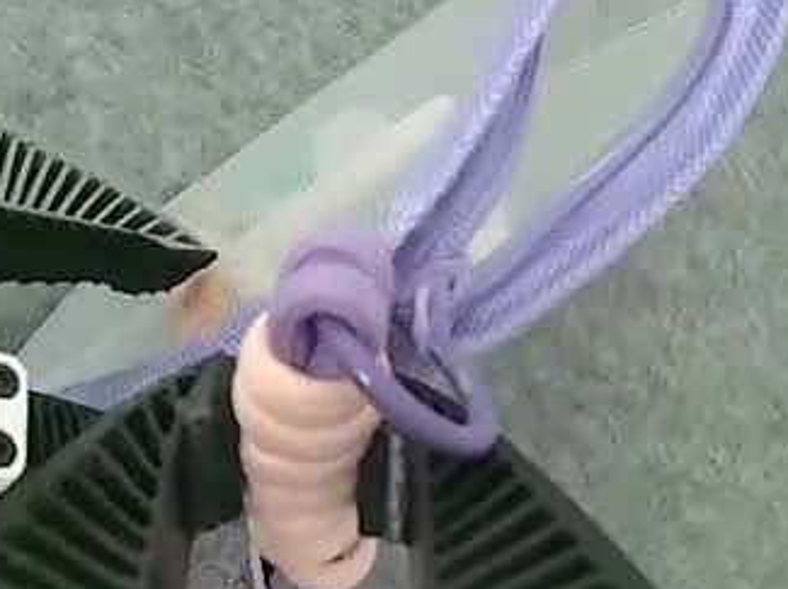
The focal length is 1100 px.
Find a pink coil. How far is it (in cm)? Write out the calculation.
Location: (311, 427)
Edge pixels: (241, 455), (362, 455)
Size in the image = 362 - 241 = 121 px
True size: about 1.4 cm
Depth = focal length * true size / size in the image = 1100 * 1.4 / 121 = 12.7 cm
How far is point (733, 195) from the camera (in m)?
0.445
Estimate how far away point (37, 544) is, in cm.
9.9
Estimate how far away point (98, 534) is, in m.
0.101
